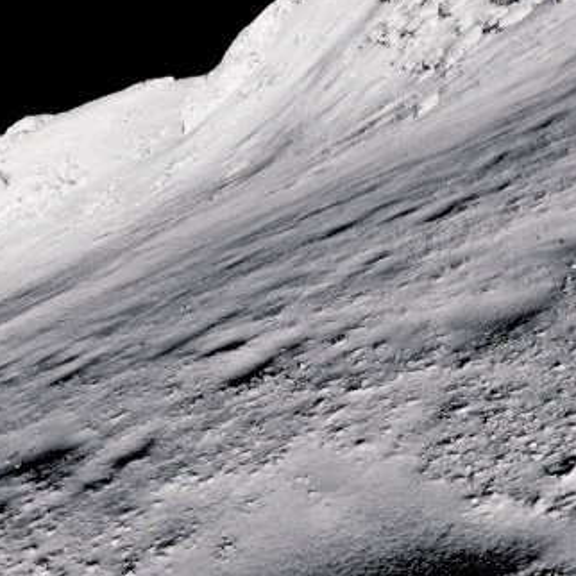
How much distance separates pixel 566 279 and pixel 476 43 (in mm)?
21811

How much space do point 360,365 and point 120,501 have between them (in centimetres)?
216

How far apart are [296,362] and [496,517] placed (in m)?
2.76

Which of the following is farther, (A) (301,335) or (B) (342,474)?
(A) (301,335)

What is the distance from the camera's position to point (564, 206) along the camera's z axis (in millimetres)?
6659

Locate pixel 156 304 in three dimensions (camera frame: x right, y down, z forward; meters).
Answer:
(-2.47, 0.33, 10.38)

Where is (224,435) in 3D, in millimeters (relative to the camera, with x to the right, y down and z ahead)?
(-508, 1163, 4389)

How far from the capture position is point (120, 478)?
4297 millimetres

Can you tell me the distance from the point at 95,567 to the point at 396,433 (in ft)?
6.69

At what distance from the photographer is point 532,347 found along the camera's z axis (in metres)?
4.07

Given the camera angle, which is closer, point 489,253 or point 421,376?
point 421,376

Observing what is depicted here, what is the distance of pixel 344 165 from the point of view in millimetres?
19198

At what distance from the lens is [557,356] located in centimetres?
386

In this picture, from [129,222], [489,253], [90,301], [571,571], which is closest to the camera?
[571,571]

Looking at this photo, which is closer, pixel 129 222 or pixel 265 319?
pixel 265 319

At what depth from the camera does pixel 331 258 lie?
837 centimetres

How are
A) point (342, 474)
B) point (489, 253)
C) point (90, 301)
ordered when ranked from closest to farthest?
point (342, 474) → point (489, 253) → point (90, 301)

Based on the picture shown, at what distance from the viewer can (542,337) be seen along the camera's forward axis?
4.16m

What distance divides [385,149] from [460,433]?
15.7 meters

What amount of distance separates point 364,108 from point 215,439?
25947 millimetres

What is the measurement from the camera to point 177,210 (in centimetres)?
3255

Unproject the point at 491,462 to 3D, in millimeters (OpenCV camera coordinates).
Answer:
(1014, 904, 3078)

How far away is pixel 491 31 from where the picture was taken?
24027 millimetres
